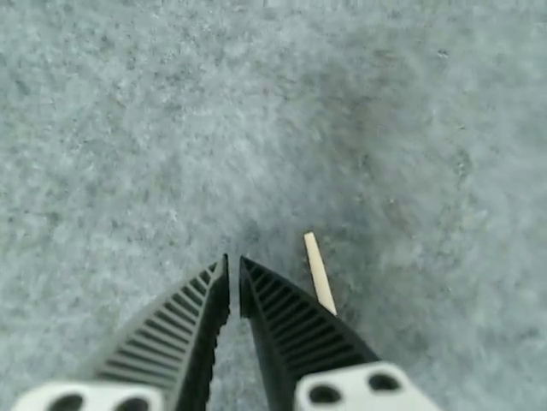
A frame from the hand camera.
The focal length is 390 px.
Say the depth of the spot at (134, 344). Answer in m. Digits only.
=> 0.089
camera to the spot at (245, 235) distance pls
Answer in m. Digits only.
=> 0.173
Tell me the distance between the camera and the spot at (116, 146). Answer in m. Digits only.
=> 0.176
Find the depth of the spot at (132, 138). Answer in m. Digits only.
=> 0.176
Give the depth of the spot at (224, 239) relative to the camera. Answer in m. Digits only.
=> 0.173
Not the pixel distance, the real one: how far is the spot at (224, 239) from the spot at (132, 138) (m)? Digits only.
=> 0.062
Distance of the spot at (370, 331) from the lens (m)? Digits only.
=> 0.170
Find the depth of the spot at (366, 335). Answer in m. Digits only.
=> 0.170
